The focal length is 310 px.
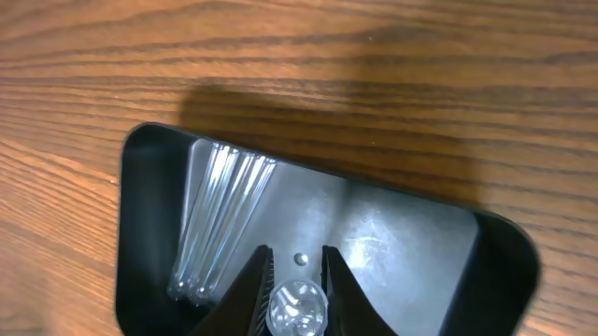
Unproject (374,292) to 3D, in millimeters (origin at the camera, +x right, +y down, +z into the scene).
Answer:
(43, 68, 169)

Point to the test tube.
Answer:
[297, 311]

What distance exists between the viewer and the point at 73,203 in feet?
0.772

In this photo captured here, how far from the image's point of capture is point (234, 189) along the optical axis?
184 millimetres

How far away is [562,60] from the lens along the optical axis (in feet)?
0.418

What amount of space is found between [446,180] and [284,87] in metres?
0.095

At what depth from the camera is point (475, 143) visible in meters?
0.141

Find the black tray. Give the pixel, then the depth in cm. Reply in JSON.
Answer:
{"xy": [138, 224], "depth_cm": 17.2}

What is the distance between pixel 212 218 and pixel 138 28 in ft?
0.420

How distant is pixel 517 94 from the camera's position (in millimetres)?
133

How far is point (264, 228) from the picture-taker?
0.183m

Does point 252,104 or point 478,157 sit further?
point 252,104

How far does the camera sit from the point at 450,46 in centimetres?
13.7

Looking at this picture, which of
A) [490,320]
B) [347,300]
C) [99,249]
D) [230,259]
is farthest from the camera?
[99,249]

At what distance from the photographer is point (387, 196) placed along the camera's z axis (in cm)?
15.7

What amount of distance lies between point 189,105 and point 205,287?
11.7 centimetres

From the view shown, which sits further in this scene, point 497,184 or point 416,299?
point 416,299

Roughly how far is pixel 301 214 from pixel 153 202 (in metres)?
0.086

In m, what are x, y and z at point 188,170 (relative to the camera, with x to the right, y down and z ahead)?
(-0.068, 0.000, 0.190)
